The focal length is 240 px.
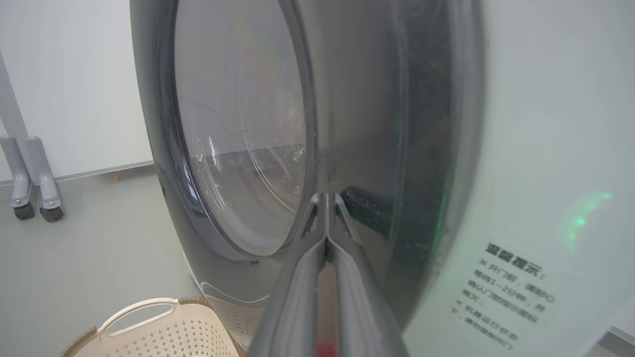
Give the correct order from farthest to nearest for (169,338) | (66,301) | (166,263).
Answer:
(166,263)
(66,301)
(169,338)

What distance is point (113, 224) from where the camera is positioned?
2.675 feet

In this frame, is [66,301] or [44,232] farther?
[44,232]

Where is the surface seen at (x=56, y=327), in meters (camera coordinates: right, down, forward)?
(-0.535, 0.270, 0.473)

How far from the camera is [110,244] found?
72.3 centimetres

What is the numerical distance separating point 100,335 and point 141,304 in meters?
0.063

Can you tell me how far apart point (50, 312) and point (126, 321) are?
323 millimetres

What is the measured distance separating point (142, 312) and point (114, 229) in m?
0.568

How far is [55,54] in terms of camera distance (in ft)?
2.372

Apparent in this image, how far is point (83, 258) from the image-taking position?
0.661 meters

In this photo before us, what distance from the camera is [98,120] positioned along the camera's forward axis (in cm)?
84.8

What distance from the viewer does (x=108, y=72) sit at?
0.825 metres

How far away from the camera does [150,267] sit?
2.161ft

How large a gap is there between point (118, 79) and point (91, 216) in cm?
49.9

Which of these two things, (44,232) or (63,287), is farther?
(44,232)

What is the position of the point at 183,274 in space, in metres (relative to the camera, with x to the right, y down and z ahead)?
(-0.352, 0.206, 0.648)

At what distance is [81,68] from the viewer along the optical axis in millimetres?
775
